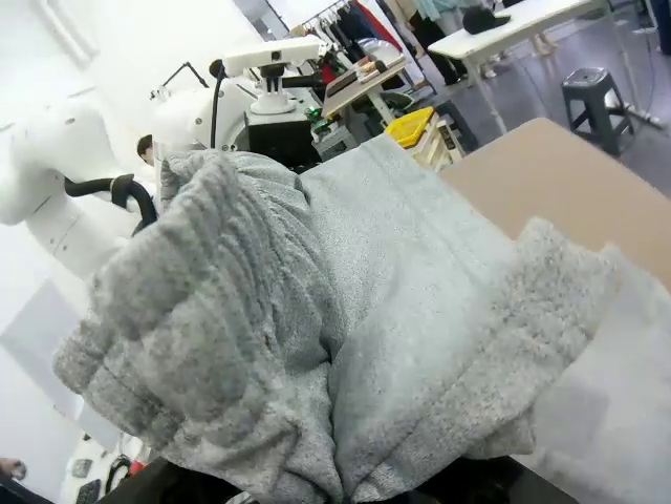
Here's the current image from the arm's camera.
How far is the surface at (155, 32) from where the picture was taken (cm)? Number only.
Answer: 311
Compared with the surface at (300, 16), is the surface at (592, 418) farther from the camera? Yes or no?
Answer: No
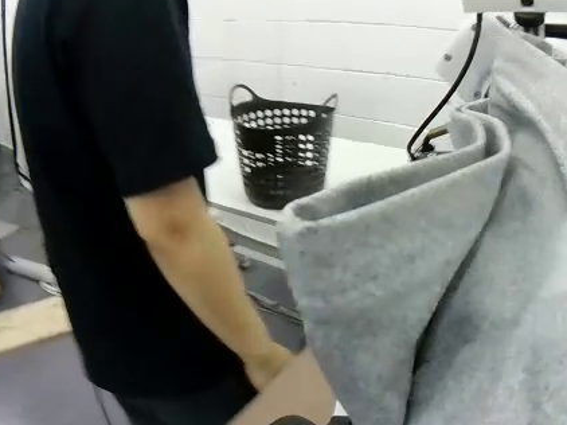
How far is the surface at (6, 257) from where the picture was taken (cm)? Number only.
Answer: 228
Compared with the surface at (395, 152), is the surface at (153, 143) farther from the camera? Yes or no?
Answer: No
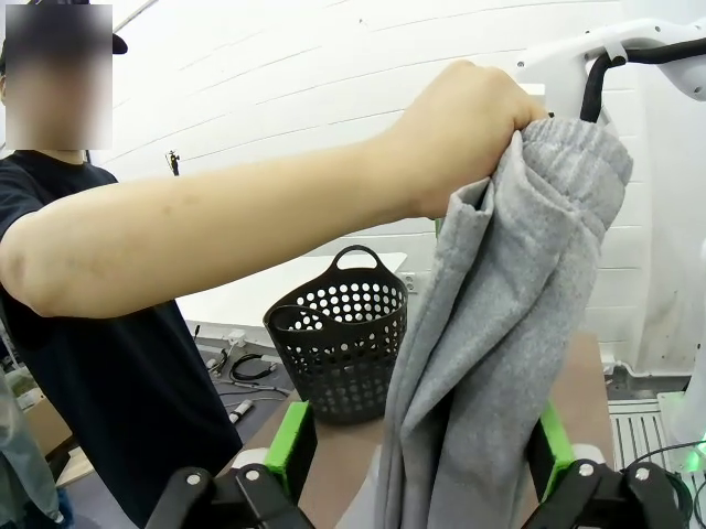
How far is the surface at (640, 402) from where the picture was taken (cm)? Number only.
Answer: 67
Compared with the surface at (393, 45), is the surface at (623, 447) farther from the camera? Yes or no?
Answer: No
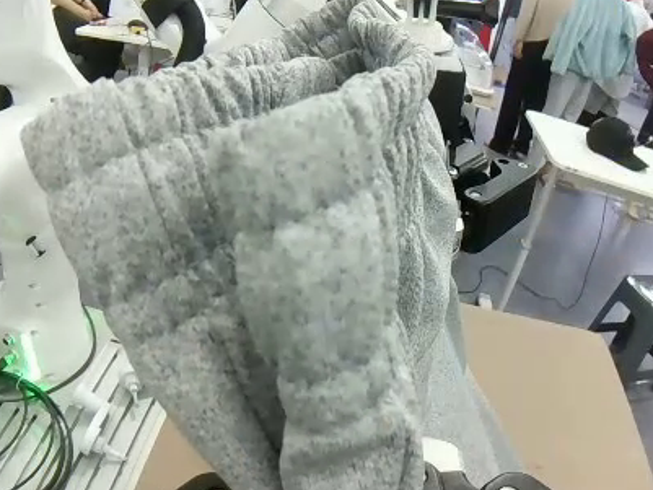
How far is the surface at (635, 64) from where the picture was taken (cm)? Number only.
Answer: 350
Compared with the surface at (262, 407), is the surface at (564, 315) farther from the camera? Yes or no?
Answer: Yes
